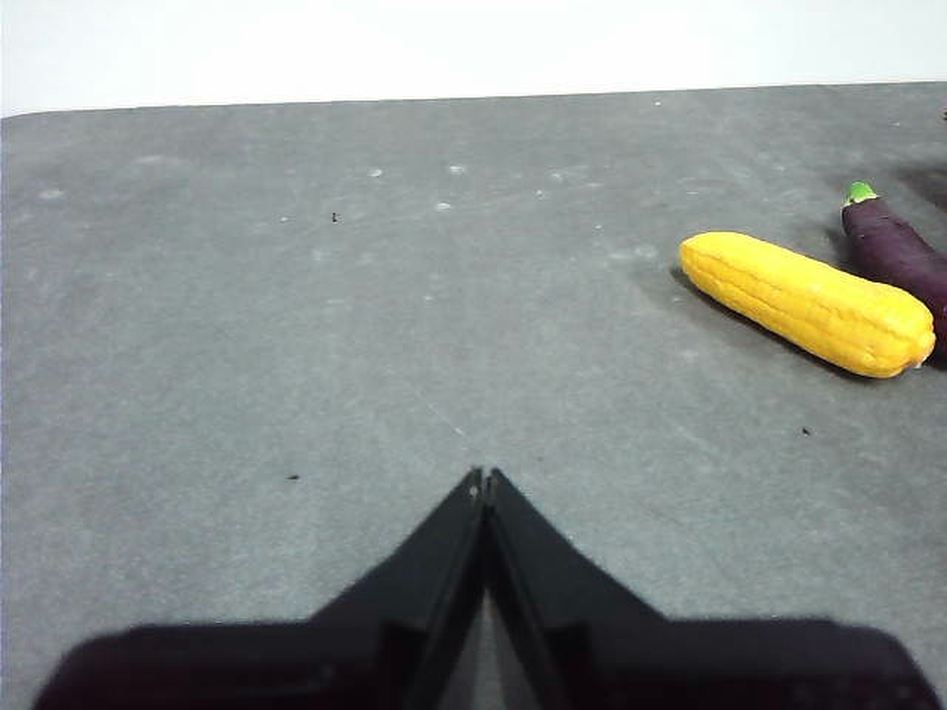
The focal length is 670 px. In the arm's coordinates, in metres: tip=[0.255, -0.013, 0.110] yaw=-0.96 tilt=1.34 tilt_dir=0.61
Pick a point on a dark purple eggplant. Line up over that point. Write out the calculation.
Dark purple eggplant: at (892, 255)
Spot straight below the gripper: below the picture
Offset right in the picture ≈ 0.215 m
Offset up in the picture ≈ 0.230 m
Picture right, in the arm's axes = (cos(yaw), sin(yaw)) = (cos(-0.96), sin(-0.96)) = (0.574, -0.819)
Picture up, in the arm's axes = (-sin(yaw), cos(yaw)) = (0.819, 0.574)
Move = offset right × picture right + offset up × picture up = 0.215 × (0.574, -0.819) + 0.230 × (0.819, 0.574) = (0.312, -0.044) m
New position = tip + move = (0.255, -0.013) + (0.312, -0.044) = (0.567, -0.057) m
Length of the move = √(0.312² + (-0.044)²) = 0.315 m
Lined up already (within 0.02 m)? 0.315 ≥ 0.02, so no
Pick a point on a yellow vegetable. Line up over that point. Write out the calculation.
Yellow vegetable: at (866, 326)
Spot straight below the gripper: below the picture
Offset right in the picture ≈ 0.171 m
Offset up in the picture ≈ 0.164 m
Picture right, in the arm's axes = (cos(yaw), sin(yaw)) = (cos(-0.96), sin(-0.96)) = (0.574, -0.819)
Picture up, in the arm's axes = (-sin(yaw), cos(yaw)) = (0.819, 0.574)
Move = offset right × picture right + offset up × picture up = 0.171 × (0.574, -0.819) + 0.164 × (0.819, 0.574) = (0.232, -0.046) m
New position = tip + move = (0.255, -0.013) + (0.232, -0.046) = (0.487, -0.059) m
Length of the move = √(0.232² + (-0.046)²) = 0.237 m
Lined up already (within 0.02 m)? 0.237 ≥ 0.02, so no
